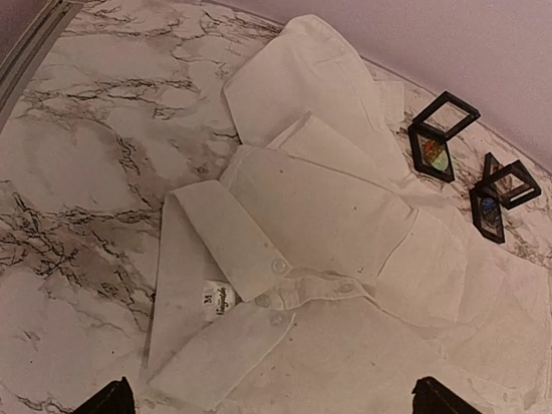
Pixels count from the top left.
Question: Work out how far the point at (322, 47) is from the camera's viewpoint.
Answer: 35.6 centimeters

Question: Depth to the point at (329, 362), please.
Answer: 25.8 centimeters

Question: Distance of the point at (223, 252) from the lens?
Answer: 26.5 centimeters

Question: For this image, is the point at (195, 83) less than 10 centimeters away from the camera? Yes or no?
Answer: no

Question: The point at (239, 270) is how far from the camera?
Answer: 26.3 centimeters

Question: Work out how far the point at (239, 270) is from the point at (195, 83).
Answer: 19.6 centimeters

